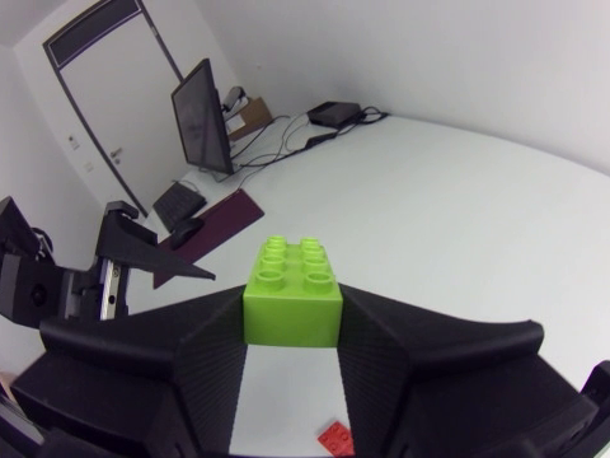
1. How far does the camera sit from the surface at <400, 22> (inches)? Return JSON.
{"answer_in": 23.0}
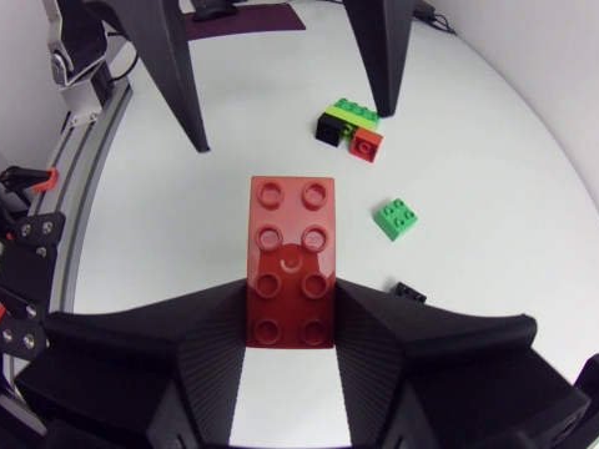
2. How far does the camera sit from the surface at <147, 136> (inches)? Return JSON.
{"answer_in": 13.3}
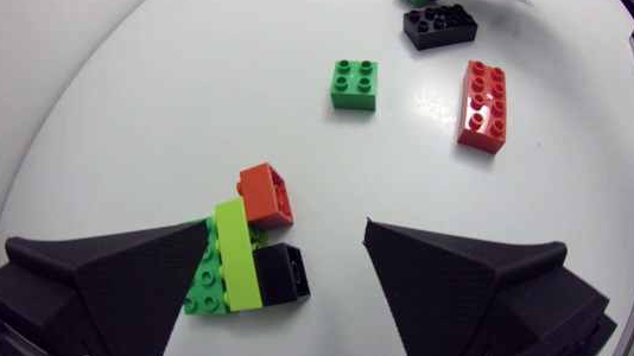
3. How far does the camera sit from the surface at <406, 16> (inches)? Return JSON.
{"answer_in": 7.6}
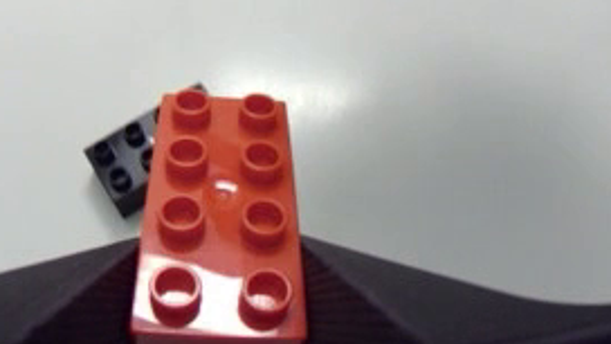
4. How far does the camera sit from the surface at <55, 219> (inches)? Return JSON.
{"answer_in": 8.5}
